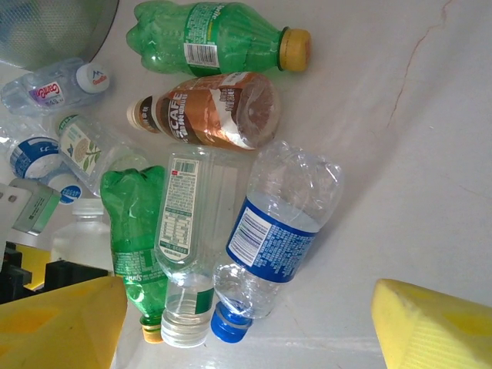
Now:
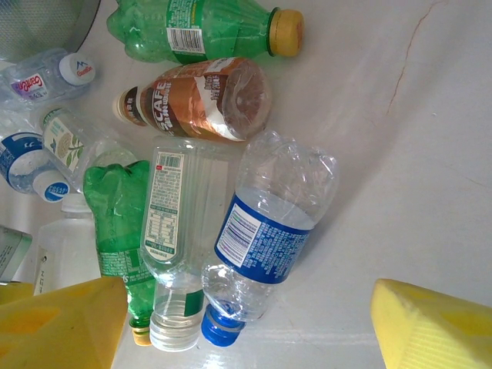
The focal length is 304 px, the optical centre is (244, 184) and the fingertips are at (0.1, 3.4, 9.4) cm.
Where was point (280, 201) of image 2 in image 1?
[289, 205]
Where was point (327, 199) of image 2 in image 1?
[332, 204]
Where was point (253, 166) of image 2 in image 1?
[265, 173]
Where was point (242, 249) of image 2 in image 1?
[253, 250]
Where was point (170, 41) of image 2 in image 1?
[186, 55]
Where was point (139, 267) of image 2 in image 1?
[152, 267]
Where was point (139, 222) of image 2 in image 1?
[153, 224]
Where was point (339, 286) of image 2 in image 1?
[342, 286]
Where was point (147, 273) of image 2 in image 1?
[160, 272]
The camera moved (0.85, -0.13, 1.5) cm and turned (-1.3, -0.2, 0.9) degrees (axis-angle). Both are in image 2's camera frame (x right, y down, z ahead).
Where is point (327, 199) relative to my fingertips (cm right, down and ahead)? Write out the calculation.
In image 1: (332, 204)
Lens distortion: small
Corrected for the turn = (332, 204) rotated by (1.3, 0.2, -0.9) degrees = (333, 196)
Disparity in x = 333 - 327 = 6 px, too small to triangulate
Depth ~ 18.0 cm
Right of the camera = (x - centre x) * depth / focal length = (327 - 244) * 18.0 / 304 = 4.9 cm
Down from the camera = (y - centre y) * depth / focal length = (199 - 184) * 18.0 / 304 = 0.9 cm
From the fingertips = (right, down, depth) - fingertips = (4.9, 0.9, 18.0) - (0.1, 3.4, 9.4) = (4.8, -2.5, 8.6) cm
Between the fingers? no
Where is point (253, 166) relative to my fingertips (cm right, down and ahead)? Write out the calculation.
In image 1: (265, 173)
Lens distortion: small
Corrected for the turn = (265, 173) rotated by (1.3, 0.2, -0.9) degrees = (266, 166)
Disparity in x = 266 - 253 = 13 px
Pixels from centre = 266 - 244 = 22 px
Depth = (focal length * move right - pixels from centre * move ahead) / disparity = (304 * 0.85 - 22 * 1.5) / 13 = (258.4 - 33) / 13 = 225.4 / 13 = 17.3 cm
Right of the camera = (x - centre x) * depth / focal length = (253 - 244) * 17.3 / 304 = 0.5 cm
Down from the camera = (y - centre y) * depth / focal length = (166 - 184) * 17.3 / 304 = -1.0 cm
From the fingertips = (right, down, depth) - fingertips = (0.5, -1.0, 17.3) - (0.1, 3.4, 9.4) = (0.4, -4.4, 7.9) cm
Between the fingers? no
